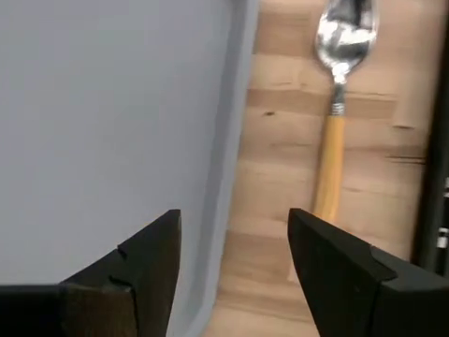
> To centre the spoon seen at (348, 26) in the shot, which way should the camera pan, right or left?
Right
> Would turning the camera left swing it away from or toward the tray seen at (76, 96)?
Toward
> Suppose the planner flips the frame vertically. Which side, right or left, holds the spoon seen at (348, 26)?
Right
